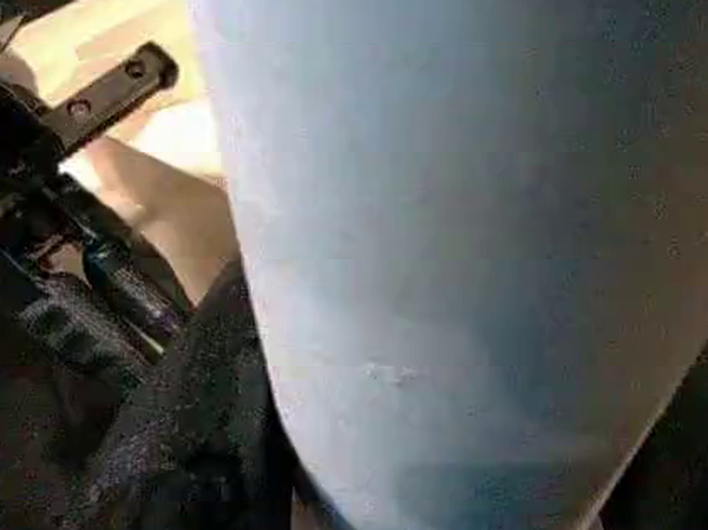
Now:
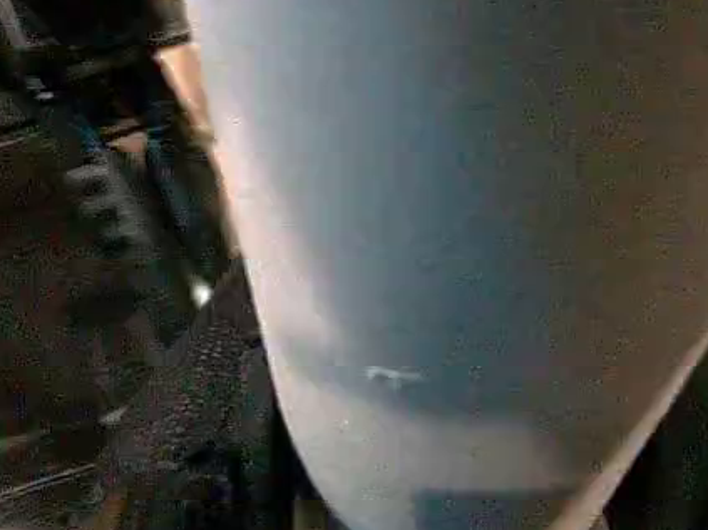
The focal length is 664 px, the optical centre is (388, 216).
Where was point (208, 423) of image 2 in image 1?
on the gripper
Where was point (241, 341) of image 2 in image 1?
on the gripper
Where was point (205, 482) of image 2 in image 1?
on the gripper
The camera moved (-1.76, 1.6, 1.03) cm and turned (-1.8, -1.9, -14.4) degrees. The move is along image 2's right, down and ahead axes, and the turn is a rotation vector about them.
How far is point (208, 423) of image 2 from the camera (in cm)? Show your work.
In image 1: it moves with the camera, so can't triangulate
Depth ≈ 7.1 cm
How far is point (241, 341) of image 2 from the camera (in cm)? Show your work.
In image 1: it moves with the camera, so can't triangulate
Depth ≈ 8.1 cm
